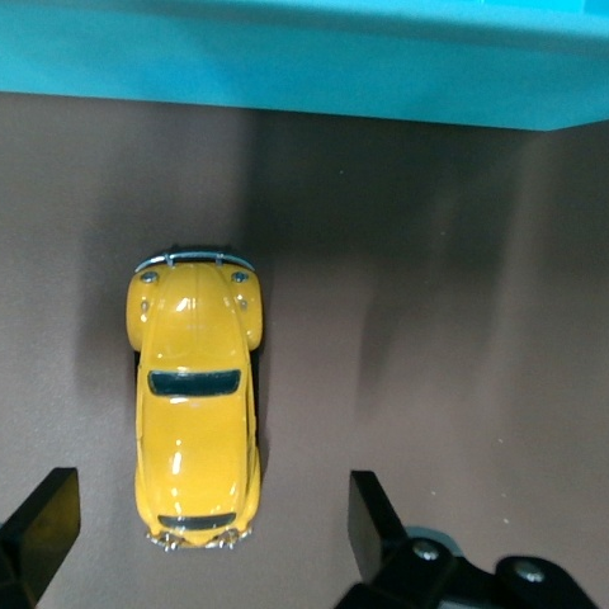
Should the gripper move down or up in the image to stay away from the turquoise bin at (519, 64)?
down

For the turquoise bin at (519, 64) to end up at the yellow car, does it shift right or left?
left

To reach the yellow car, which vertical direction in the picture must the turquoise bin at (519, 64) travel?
down

